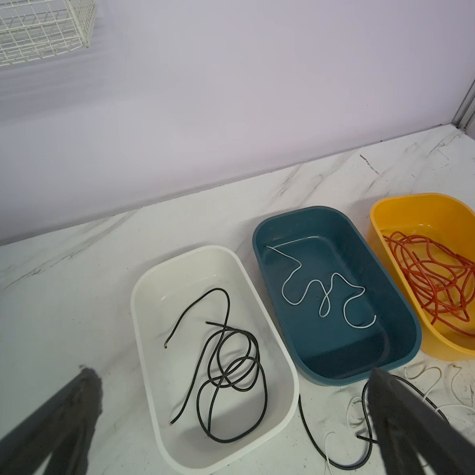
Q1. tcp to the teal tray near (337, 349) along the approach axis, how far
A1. 202 mm.

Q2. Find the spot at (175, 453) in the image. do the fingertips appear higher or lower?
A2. Higher.

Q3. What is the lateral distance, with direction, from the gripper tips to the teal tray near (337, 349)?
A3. 143 mm right.

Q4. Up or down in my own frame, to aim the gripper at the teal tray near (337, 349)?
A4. Down.

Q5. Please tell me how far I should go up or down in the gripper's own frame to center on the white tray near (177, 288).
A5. 181 mm down.

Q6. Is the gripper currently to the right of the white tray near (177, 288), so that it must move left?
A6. Yes.

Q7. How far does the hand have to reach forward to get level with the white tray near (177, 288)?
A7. 291 mm.

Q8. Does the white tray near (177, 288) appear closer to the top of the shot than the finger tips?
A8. Yes.

